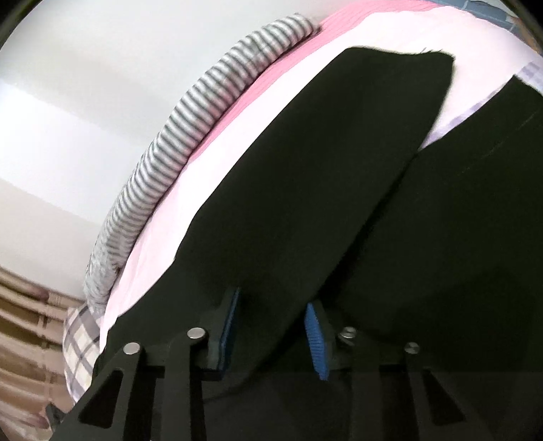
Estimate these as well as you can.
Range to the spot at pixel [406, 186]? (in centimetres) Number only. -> 10.1
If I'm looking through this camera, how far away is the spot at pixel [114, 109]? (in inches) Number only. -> 14.0
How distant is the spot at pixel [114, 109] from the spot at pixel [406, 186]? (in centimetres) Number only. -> 55.7
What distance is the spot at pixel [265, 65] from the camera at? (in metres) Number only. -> 0.302
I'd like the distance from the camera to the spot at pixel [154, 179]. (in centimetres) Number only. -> 36.3
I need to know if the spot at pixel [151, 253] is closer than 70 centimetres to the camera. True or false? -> true
